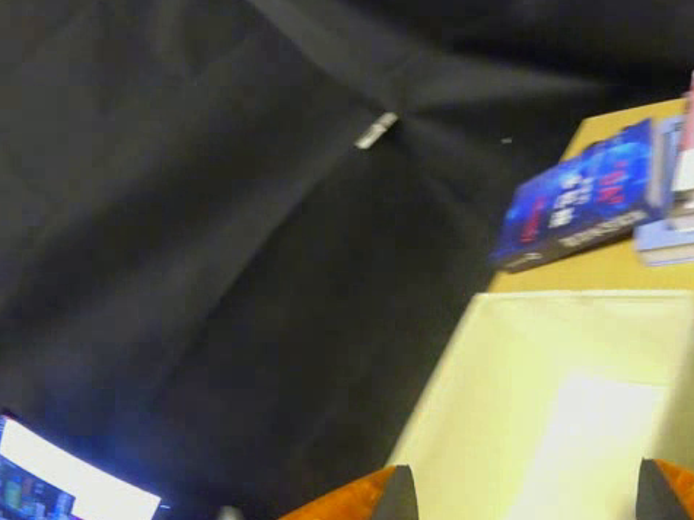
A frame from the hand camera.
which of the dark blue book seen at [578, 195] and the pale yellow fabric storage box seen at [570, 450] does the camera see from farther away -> The dark blue book
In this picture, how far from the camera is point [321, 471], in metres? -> 0.906 metres
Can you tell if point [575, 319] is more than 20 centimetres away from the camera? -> Yep
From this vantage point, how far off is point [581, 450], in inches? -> 13.9 inches
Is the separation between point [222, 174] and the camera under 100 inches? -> Yep
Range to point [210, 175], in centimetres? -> 97.0 centimetres
